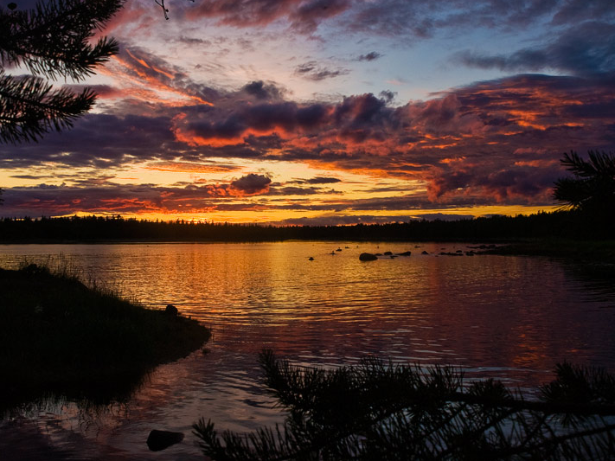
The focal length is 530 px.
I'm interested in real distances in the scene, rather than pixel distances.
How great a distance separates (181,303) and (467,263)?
50096mm

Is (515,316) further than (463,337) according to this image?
Yes

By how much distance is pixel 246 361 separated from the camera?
1636cm

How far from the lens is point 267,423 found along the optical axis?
1041 centimetres

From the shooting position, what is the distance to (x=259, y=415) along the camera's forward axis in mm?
10837

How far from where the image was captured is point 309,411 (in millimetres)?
2564

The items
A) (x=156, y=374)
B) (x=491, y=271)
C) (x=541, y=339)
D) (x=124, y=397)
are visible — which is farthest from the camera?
(x=491, y=271)

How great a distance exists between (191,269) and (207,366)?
174 ft

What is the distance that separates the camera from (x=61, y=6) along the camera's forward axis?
3502 millimetres

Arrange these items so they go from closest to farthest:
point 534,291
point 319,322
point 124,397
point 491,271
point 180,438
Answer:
point 180,438 < point 124,397 < point 319,322 < point 534,291 < point 491,271

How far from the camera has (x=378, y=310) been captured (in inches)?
1161

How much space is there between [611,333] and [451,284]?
2359cm

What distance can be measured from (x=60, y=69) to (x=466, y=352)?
56.3 feet

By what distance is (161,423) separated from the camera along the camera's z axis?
1048 centimetres

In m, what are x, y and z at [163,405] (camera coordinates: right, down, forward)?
(-3.23, 3.91, 11.72)

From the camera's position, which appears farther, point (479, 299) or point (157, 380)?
point (479, 299)

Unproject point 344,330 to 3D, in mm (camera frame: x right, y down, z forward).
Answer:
(1602, 4332, 22742)

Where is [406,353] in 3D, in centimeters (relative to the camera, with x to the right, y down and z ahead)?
(338, 419, 1800)

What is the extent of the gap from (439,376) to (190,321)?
21.3 m

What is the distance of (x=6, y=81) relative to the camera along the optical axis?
10.7ft

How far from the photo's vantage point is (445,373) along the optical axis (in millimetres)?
2598

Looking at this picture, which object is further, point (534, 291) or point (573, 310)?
point (534, 291)

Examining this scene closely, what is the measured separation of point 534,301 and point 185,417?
2715 cm
